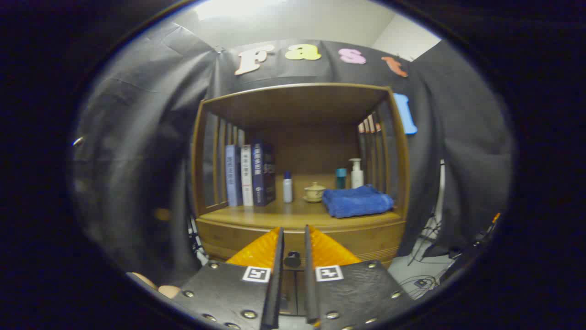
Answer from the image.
The distance from the camera to the surface at (406, 124) is 65.8cm.
The camera depth at the countertop at (279, 212) is 43.4cm.
The range from the camera to the small white bottle at (287, 187) is 57.5cm.
The camera's distance to the folded blue towel at (357, 200) comes out to 35.6cm.
